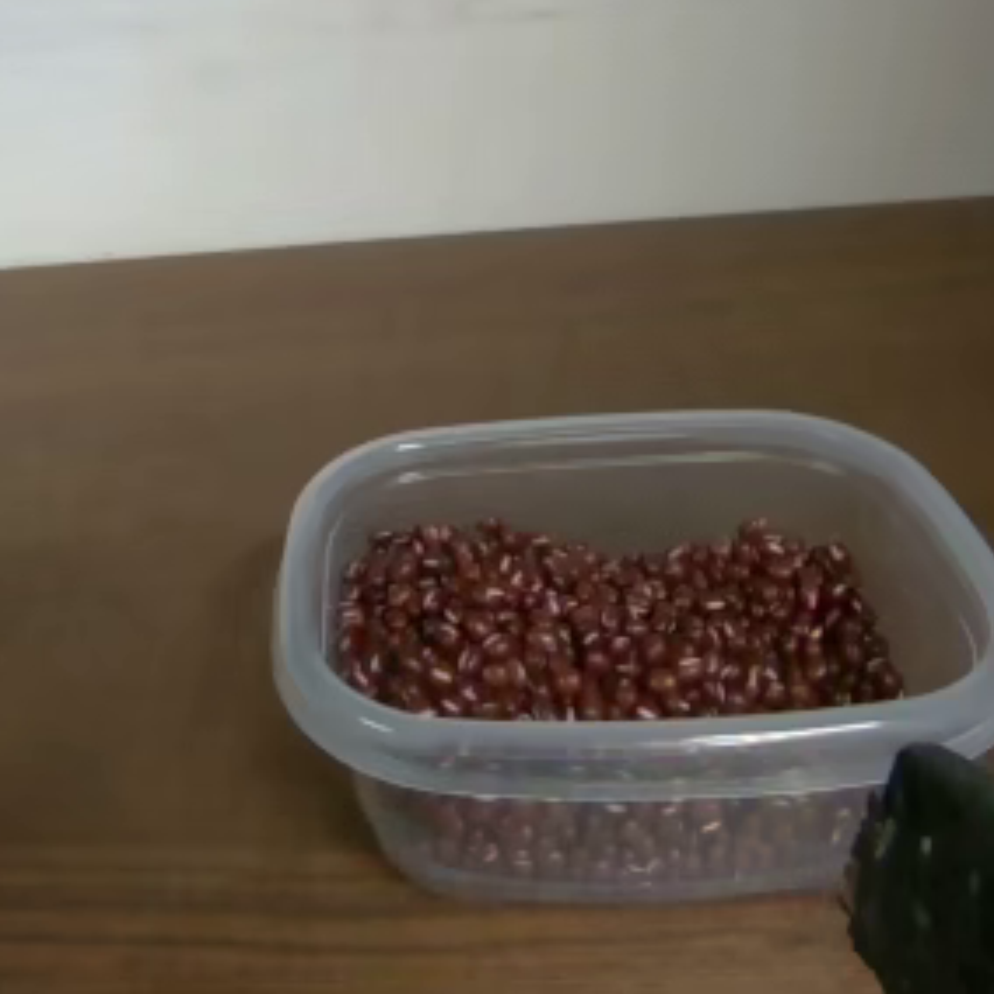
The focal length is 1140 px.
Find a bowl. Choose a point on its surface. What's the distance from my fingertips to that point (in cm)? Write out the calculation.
Where the fingertips would meet: pixel (330, 793), depth ≈ 9.5 cm
Bowl: pixel (673, 810), depth ≈ 23.5 cm
Ahead = object depth - fingertip depth = 23.5 - 9.5 = 14.0 cm
Right of the fingertips ≈ 7.1 cm
Down from the fingertips ≈ 5.5 cm
Total distance = √(ahead² + right² + down²) = √(14.0² + 7.1² + 5.5²) = 16.6 cm
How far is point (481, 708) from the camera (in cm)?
25.5
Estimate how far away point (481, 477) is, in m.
0.314
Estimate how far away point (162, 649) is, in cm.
35.8
